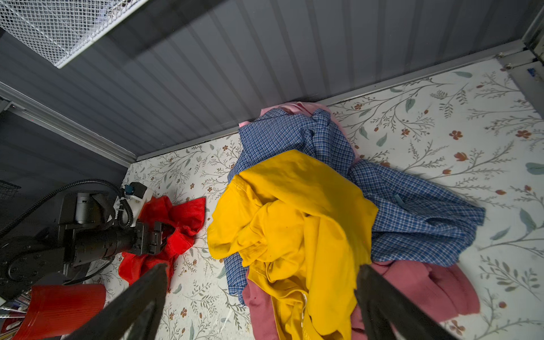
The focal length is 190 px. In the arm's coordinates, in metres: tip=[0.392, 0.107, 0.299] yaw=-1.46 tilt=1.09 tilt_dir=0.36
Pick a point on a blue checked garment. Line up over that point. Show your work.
Blue checked garment: at (425, 223)
Going straight down, the gripper lands at: (321, 284)
Error right in the image ≈ 0.134 m
Error up in the image ≈ 0.062 m
Image right, in the arm's axes = (cos(yaw), sin(yaw)) = (cos(-1.46), sin(-1.46)) = (0.111, -0.994)
Image up, in the arm's axes = (-sin(yaw), cos(yaw)) = (0.994, 0.111)
Move = error right × image right + error up × image up = 0.134 × (0.111, -0.994) + 0.062 × (0.994, 0.111) = (0.077, -0.126) m
Target = tip + move = (0.392, 0.107) + (0.077, -0.126) = (0.469, -0.019) m
Length of the move = √(0.077² + (-0.126)²) = 0.148 m
Lined up before the move (within 0.02 m)? 0.148 ≥ 0.02, so no
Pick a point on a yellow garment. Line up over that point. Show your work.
Yellow garment: at (291, 215)
Going straight down, the gripper lands at: (321, 284)
Error right in the image ≈ -0.025 m
Error up in the image ≈ 0.078 m
Image right, in the arm's axes = (cos(yaw), sin(yaw)) = (cos(-1.46), sin(-1.46)) = (0.111, -0.994)
Image up, in the arm's axes = (-sin(yaw), cos(yaw)) = (0.994, 0.111)
Move = error right × image right + error up × image up = -0.025 × (0.111, -0.994) + 0.078 × (0.994, 0.111) = (0.075, 0.034) m
Target = tip + move = (0.392, 0.107) + (0.075, 0.034) = (0.467, 0.141) m
Length of the move = √(0.075² + 0.034²) = 0.082 m
Lined up before the move (within 0.02 m)? 0.082 ≥ 0.02, so no
